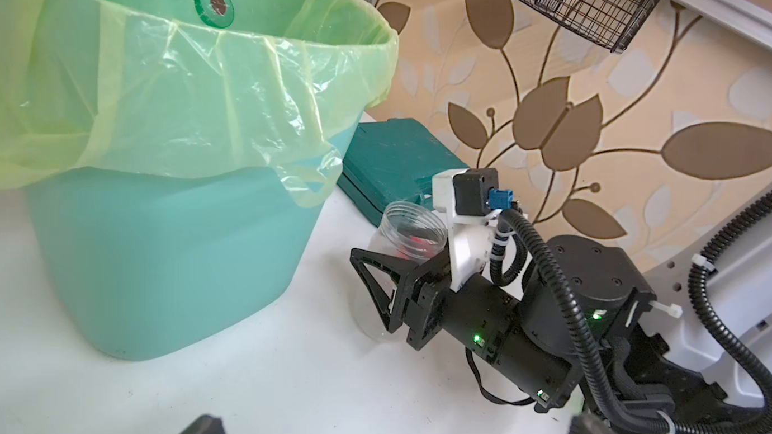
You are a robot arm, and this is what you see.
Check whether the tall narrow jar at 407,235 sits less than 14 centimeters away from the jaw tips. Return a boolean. false
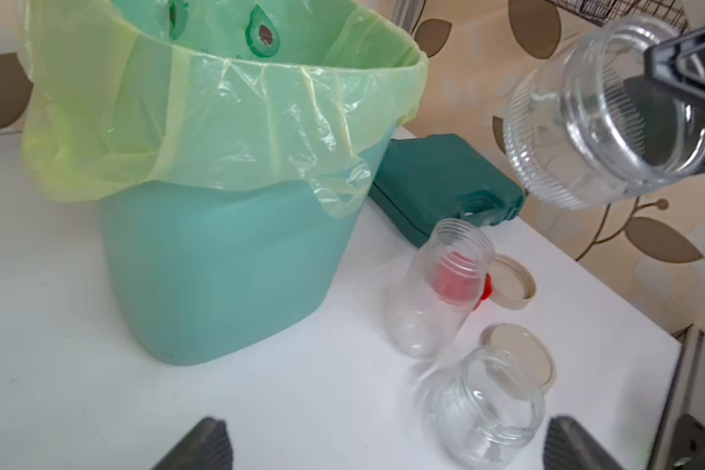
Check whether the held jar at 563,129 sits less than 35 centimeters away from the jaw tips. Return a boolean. true
